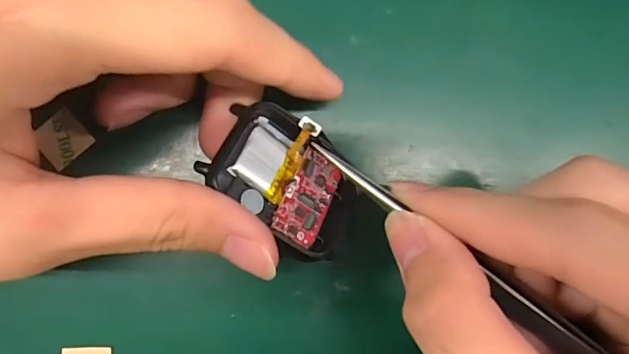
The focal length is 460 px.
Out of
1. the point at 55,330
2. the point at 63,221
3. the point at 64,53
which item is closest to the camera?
the point at 64,53

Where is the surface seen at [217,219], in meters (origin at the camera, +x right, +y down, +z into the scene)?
(-0.025, 0.011, 0.114)

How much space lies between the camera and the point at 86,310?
140mm

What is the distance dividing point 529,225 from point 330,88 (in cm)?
6.4

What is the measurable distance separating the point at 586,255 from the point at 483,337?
0.028 metres

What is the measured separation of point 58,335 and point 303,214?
0.086 metres

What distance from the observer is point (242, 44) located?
10.3 cm

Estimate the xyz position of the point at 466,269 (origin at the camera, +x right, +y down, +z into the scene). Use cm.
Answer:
(3.7, 2.3, 11.4)

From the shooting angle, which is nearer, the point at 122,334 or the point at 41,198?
the point at 41,198

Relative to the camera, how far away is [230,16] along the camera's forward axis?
9.9 centimetres

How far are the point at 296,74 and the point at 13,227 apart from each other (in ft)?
0.249

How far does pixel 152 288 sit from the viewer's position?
14.3cm

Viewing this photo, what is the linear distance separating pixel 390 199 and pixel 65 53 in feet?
0.304

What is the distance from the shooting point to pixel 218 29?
0.097 meters

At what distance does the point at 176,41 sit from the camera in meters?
0.092

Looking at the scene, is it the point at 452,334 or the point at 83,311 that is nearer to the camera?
the point at 452,334

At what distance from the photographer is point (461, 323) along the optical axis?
0.108 metres

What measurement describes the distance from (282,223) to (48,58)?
7.5 centimetres

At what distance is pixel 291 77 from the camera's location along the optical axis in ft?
0.397

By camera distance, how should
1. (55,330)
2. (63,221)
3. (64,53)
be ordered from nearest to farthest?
1. (64,53)
2. (63,221)
3. (55,330)

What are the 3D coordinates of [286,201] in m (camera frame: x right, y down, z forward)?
(-0.008, 0.007, 0.136)

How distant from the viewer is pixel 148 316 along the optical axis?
0.469ft

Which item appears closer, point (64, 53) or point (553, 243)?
point (64, 53)
